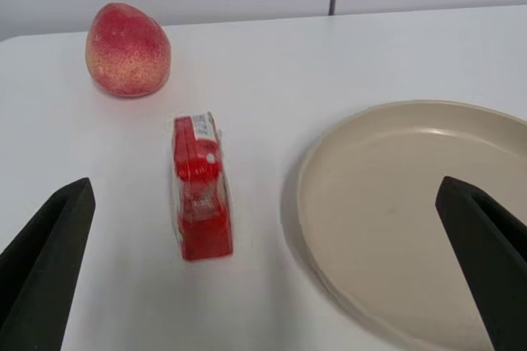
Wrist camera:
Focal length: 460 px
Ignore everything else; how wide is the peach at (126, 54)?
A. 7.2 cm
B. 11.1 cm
A.

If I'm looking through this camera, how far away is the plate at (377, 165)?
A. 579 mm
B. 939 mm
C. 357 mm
C.

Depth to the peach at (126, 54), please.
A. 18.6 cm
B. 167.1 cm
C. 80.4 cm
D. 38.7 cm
D.

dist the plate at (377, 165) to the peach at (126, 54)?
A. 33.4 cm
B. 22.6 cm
B.

